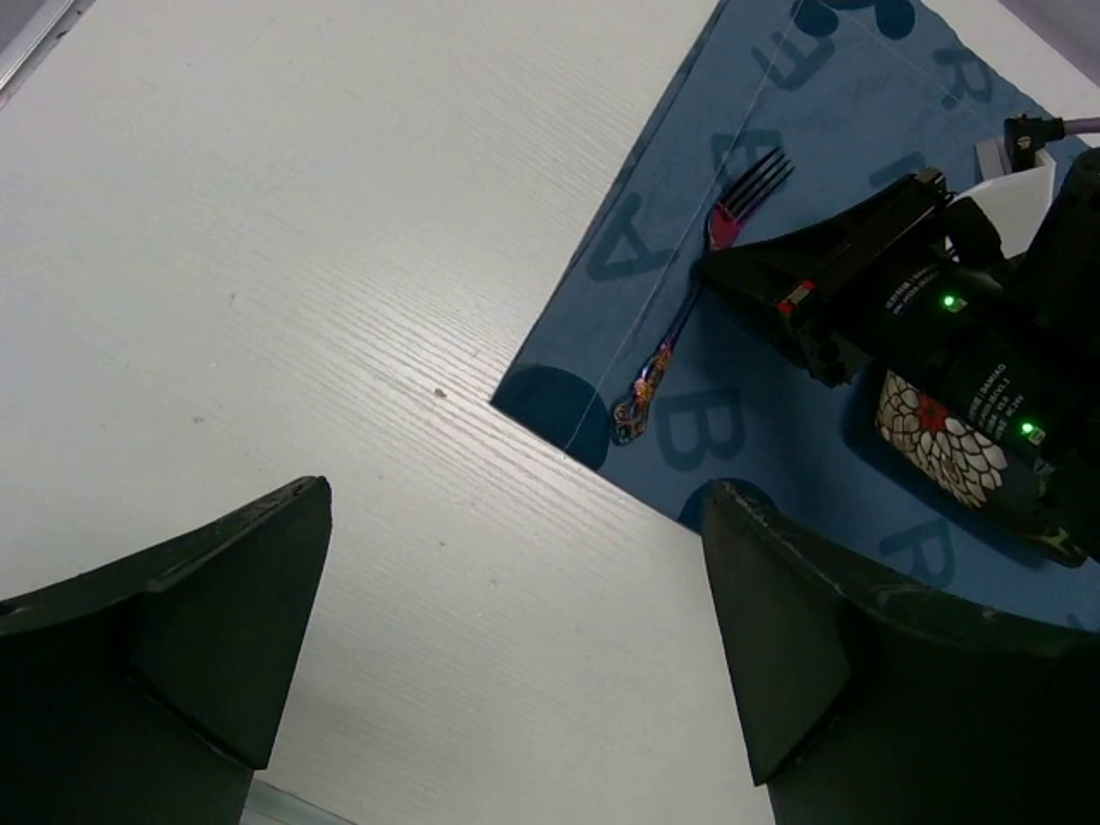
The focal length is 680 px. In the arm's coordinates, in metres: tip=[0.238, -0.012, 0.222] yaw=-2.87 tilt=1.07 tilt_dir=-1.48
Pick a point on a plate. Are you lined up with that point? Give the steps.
Plate: pixel (937, 432)
Spot straight below the gripper: (401, 513)
Error right in the picture ≈ 0.341 m
Error up in the picture ≈ 0.055 m
Picture right, in the arm's axes = (cos(yaw), sin(yaw)) = (cos(-2.87), sin(-2.87)) = (-0.963, -0.268)
Picture up, in the arm's axes = (-sin(yaw), cos(yaw)) = (0.268, -0.963)
Move = error right × picture right + error up × picture up = 0.341 × (-0.963, -0.268) + 0.055 × (0.268, -0.963) = (-0.314, -0.144) m
Target = tip + move = (0.238, -0.012) + (-0.314, -0.144) = (-0.076, -0.156) m
Length of the move = √((-0.314)² + (-0.144)²) = 0.345 m
Lined up (within 0.02 m)? 0.345 ≥ 0.02, so no
